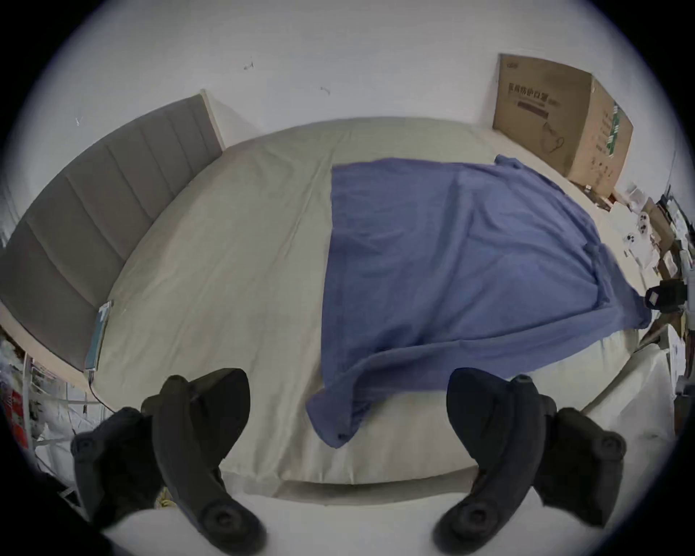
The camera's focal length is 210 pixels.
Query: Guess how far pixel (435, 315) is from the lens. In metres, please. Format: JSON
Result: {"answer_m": 0.188}
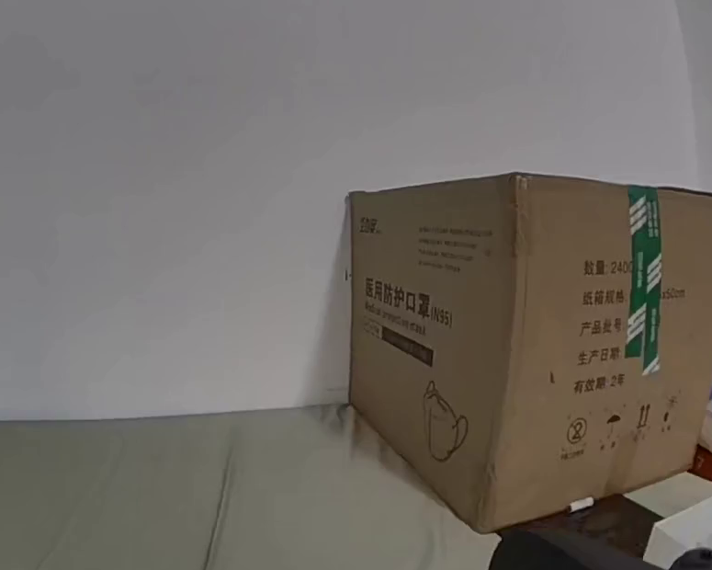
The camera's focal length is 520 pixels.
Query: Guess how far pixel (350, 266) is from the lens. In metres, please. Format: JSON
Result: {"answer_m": 1.222}
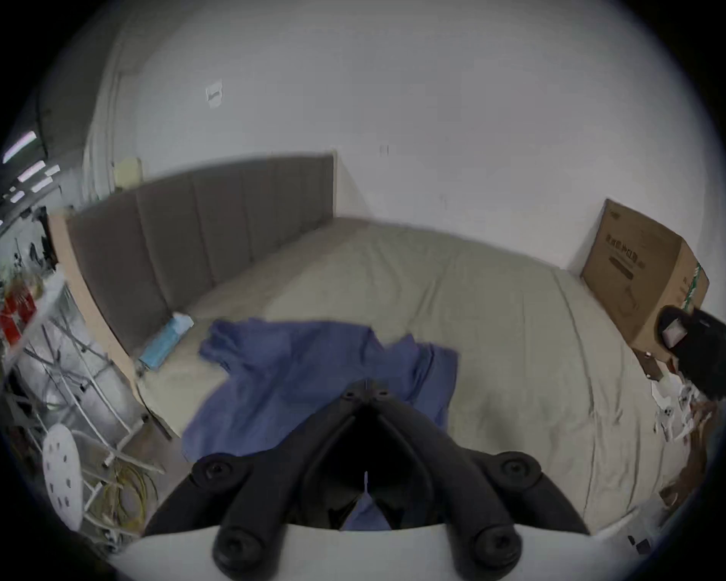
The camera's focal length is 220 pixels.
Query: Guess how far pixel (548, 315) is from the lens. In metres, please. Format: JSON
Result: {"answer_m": 0.509}
